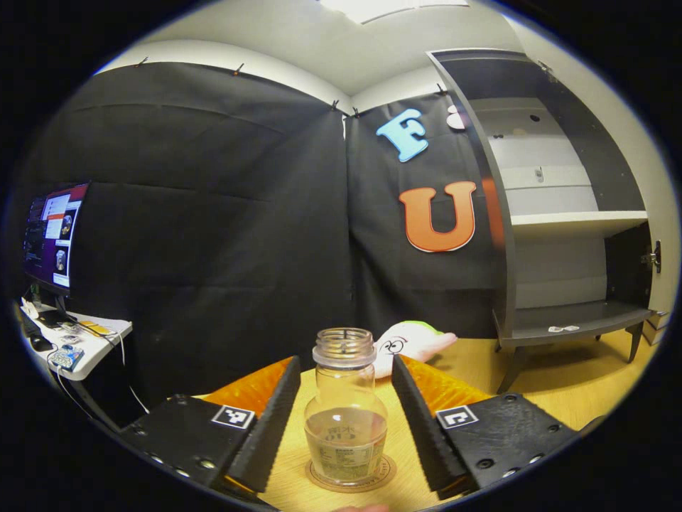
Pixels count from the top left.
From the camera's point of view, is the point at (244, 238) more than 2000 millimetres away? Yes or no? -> No.
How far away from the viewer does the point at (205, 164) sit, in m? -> About 0.608 metres.
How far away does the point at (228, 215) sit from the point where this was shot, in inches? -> Approximately 27.0 inches.
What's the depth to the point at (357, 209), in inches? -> I'd estimate 37.3 inches.
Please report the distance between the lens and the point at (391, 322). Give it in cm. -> Approximately 84.4 centimetres.
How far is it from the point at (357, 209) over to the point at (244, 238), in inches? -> That's roughly 19.1 inches.
